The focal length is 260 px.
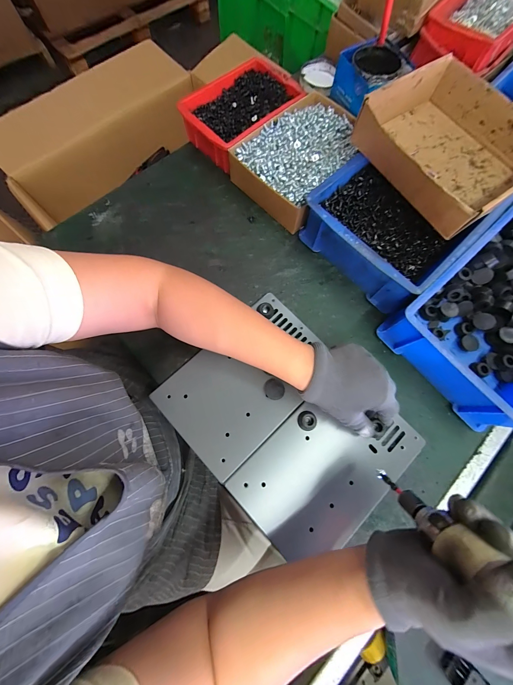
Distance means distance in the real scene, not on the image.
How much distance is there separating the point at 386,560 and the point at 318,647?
0.326 feet

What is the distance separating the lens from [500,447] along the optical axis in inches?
14.24

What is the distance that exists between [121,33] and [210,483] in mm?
2505

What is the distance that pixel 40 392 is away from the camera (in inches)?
7.65

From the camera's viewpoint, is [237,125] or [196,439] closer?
[196,439]

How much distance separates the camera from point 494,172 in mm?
383

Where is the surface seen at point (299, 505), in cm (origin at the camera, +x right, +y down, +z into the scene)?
(5.4, 20.3, 32.1)

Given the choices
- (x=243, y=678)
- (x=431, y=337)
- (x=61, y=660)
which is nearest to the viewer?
(x=61, y=660)

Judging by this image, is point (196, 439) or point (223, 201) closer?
point (196, 439)

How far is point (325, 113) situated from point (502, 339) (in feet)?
1.53

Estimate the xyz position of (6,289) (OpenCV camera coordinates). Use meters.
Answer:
(-0.170, -0.036, 0.176)

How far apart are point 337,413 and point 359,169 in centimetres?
37.0

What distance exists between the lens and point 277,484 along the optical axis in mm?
328

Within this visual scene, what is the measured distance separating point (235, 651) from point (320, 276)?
0.44 meters

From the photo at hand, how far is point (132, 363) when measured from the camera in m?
0.48

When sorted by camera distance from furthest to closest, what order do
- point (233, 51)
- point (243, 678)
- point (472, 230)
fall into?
1. point (233, 51)
2. point (472, 230)
3. point (243, 678)

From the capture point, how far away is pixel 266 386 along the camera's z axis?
1.160 feet

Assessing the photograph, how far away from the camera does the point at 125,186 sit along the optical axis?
1.525ft

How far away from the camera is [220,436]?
0.34 metres

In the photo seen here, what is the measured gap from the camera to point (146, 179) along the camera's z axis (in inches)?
18.66

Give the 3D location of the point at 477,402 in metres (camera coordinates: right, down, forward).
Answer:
(0.285, 0.077, 0.333)

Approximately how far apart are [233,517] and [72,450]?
361mm

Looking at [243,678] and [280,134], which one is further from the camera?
[280,134]
